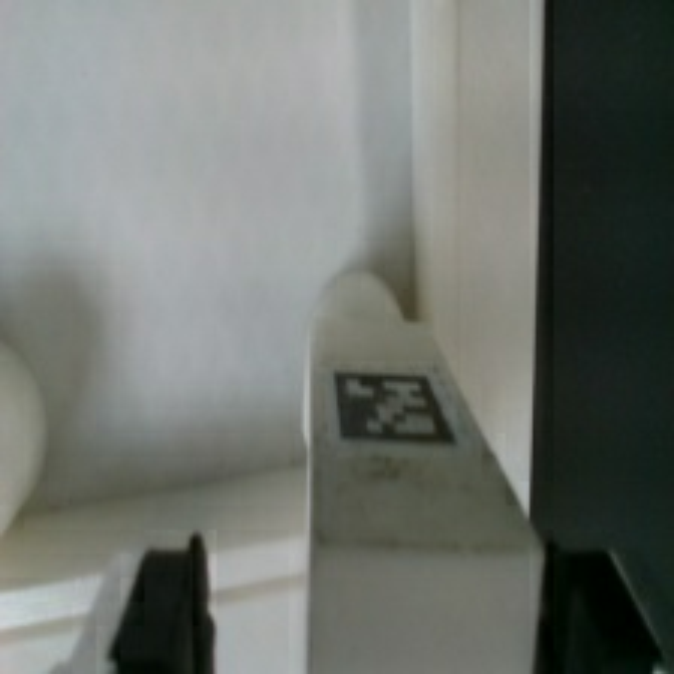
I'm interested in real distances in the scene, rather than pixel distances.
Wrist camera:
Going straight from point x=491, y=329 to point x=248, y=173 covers 0.07 metres.
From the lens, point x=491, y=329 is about 0.13 metres away.
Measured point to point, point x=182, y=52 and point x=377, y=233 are 0.06 metres apart.
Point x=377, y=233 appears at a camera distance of 0.15 metres.
